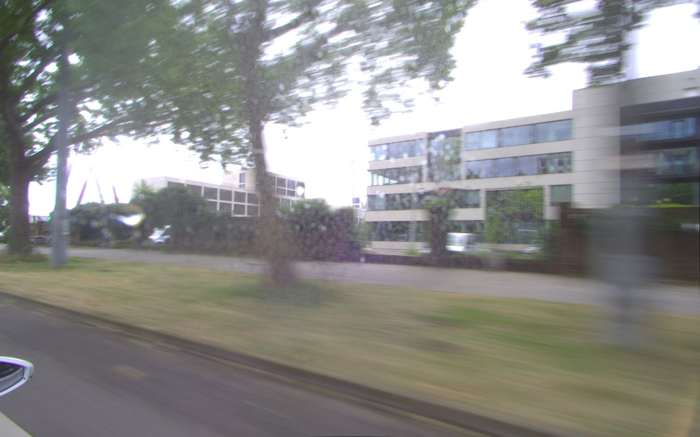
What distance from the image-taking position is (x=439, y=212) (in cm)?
1513

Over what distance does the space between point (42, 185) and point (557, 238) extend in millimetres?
35273

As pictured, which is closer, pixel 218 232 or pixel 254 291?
pixel 254 291

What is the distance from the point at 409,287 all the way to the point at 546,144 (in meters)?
42.2

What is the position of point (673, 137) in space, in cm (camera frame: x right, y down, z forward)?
(3592, -938, 3978)

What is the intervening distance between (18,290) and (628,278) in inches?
456

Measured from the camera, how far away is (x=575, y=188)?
41.7 meters

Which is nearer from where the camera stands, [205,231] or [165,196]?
[205,231]

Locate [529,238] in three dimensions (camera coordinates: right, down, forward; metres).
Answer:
(22.40, 1.63, 44.71)

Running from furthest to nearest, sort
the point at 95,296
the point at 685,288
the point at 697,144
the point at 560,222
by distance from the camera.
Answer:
the point at 697,144 → the point at 560,222 → the point at 685,288 → the point at 95,296

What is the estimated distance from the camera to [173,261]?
16.8 metres

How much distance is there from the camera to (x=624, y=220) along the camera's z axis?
4705 mm

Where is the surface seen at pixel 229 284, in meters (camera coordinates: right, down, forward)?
(-3.26, 1.53, 9.68)

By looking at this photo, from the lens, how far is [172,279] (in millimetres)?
10597

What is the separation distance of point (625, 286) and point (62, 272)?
1495 cm

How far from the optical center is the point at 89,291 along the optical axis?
824cm

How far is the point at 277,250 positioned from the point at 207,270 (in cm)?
656

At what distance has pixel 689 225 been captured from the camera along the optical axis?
440 inches

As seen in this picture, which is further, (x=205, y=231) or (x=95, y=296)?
(x=205, y=231)

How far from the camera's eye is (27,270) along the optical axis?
486 inches

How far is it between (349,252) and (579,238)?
9.41 meters

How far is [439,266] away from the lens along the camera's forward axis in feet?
49.2

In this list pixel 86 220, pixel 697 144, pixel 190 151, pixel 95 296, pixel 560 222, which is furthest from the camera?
pixel 697 144
